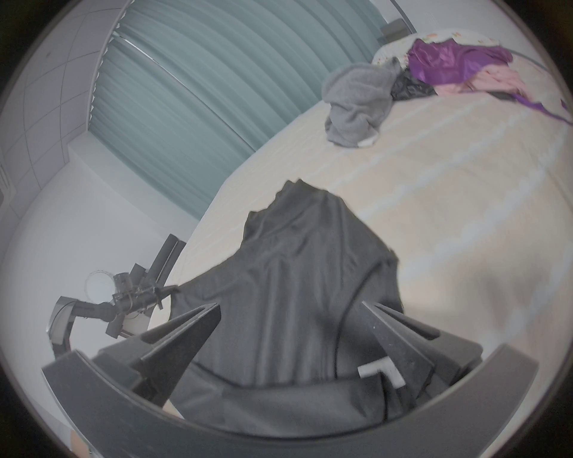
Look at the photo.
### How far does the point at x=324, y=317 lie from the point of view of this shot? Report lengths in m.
Somewhere near 0.124 metres.

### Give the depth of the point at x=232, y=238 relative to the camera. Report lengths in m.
Estimated at 0.380 metres.

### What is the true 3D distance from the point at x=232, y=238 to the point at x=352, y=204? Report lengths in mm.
My estimate is 300 millimetres.

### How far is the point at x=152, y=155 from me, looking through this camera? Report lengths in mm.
It's roughly 1465 millimetres from the lens.

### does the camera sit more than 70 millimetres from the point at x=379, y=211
Yep.

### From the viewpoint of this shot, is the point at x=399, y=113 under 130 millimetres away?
Nope.

